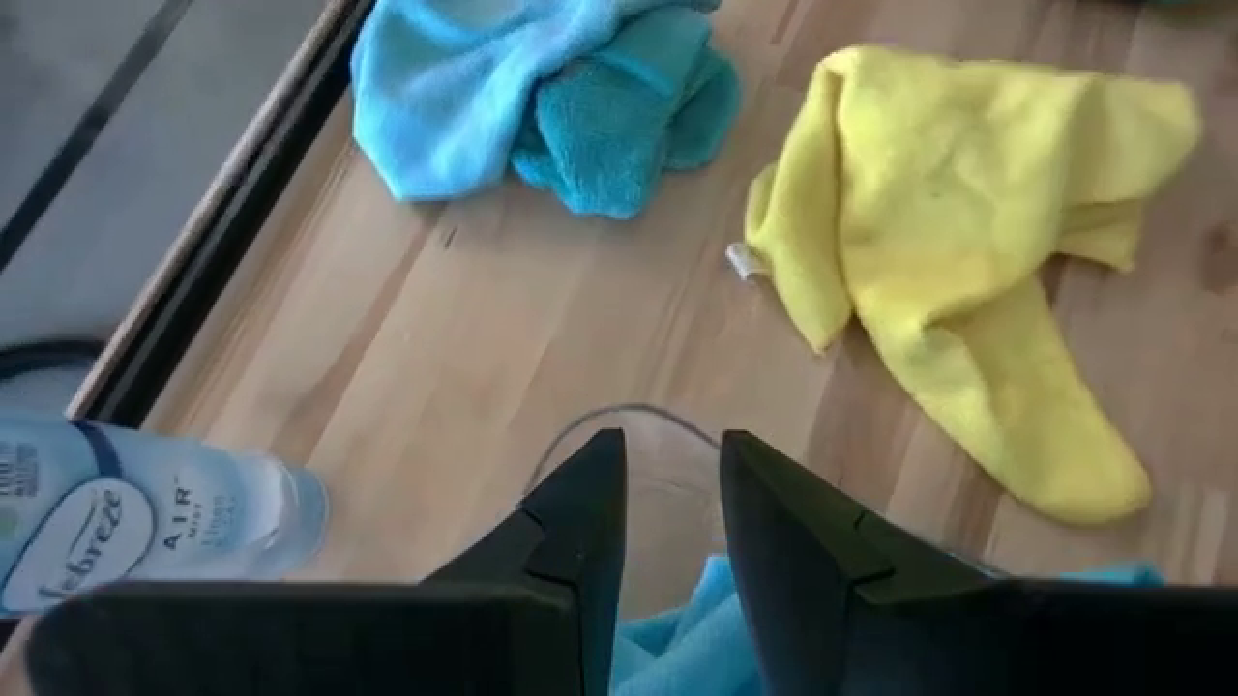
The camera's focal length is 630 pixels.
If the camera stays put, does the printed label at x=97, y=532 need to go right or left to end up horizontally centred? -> Right
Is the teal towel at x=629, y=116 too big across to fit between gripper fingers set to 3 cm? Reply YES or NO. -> YES
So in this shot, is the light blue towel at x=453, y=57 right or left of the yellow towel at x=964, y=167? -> Left
